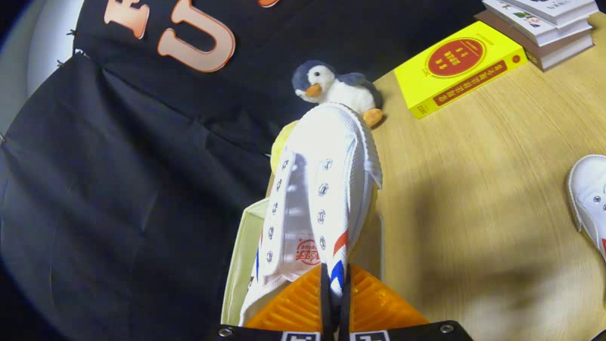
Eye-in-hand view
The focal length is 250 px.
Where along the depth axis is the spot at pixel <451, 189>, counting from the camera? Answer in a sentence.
The spot at pixel <451, 189> sits about 31.6 cm away.
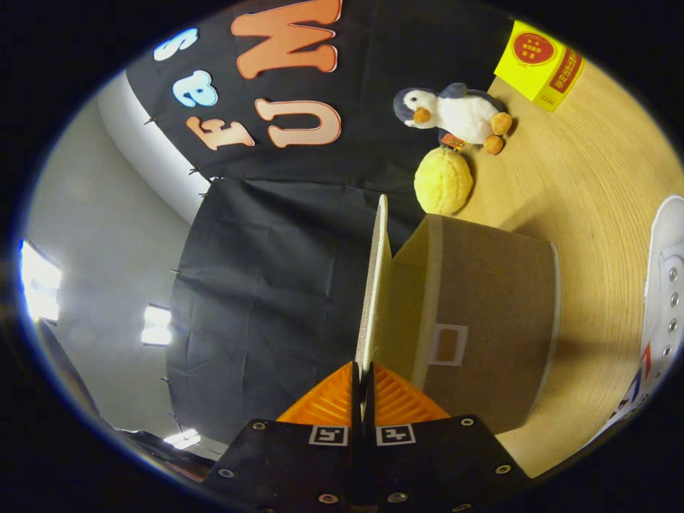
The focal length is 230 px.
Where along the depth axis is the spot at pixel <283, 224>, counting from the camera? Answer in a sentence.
The spot at pixel <283, 224> sits about 111.3 cm away.
